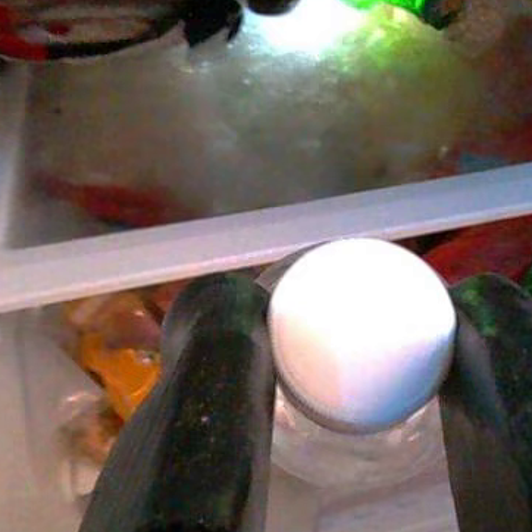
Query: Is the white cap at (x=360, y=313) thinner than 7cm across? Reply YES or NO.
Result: YES
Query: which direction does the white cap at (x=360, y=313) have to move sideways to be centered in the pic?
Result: Left
